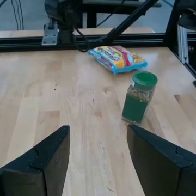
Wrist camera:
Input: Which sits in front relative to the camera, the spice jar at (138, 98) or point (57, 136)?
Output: The closer one is point (57, 136).
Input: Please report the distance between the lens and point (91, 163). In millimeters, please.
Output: I'd estimate 308mm.
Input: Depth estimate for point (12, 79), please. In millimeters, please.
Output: Around 468mm.
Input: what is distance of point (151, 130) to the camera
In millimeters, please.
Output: 372mm, roughly.
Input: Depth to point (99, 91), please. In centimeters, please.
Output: I'd say 45.0cm.
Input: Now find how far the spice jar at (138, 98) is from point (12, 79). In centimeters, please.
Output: Around 34.4cm, point to point.
